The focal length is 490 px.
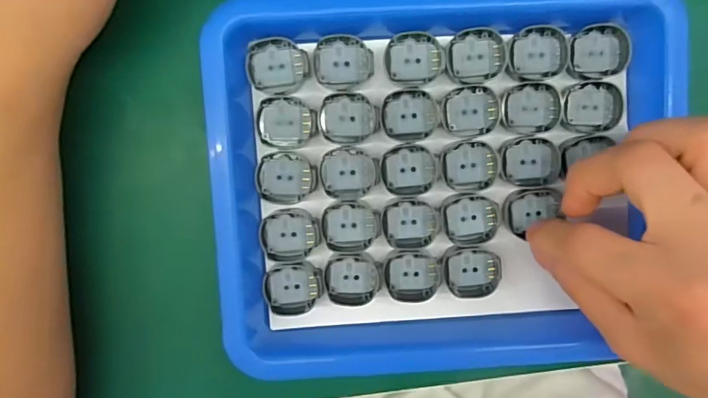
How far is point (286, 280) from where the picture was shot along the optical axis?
0.244 m

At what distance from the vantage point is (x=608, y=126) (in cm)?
22.9

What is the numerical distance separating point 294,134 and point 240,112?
2.7cm

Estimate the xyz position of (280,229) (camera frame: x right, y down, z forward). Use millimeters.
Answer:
(-36, 15, 242)

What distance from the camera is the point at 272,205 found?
0.799ft

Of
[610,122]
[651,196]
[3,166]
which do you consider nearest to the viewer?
[651,196]

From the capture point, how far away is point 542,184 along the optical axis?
0.772 ft

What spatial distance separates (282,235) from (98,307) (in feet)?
0.332

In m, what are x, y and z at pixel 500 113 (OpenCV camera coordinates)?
(0.071, -0.041, 0.231)

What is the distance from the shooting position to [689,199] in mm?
169

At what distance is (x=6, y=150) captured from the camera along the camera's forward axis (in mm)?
204

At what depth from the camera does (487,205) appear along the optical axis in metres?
0.237

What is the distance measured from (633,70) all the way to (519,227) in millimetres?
94

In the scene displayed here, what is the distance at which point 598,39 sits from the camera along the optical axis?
22.6 centimetres

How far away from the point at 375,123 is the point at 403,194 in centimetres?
3.7

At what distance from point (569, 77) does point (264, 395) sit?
9.03 inches

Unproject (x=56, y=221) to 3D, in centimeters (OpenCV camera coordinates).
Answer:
(-13.6, 1.0, 23.5)

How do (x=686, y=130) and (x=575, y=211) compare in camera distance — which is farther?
(x=575, y=211)

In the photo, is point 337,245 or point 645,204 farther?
point 337,245

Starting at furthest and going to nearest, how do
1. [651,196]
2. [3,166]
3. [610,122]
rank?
[610,122], [3,166], [651,196]

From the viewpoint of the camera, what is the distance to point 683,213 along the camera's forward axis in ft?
0.556

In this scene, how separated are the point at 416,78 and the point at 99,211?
16.5 centimetres

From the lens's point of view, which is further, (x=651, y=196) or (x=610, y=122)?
(x=610, y=122)
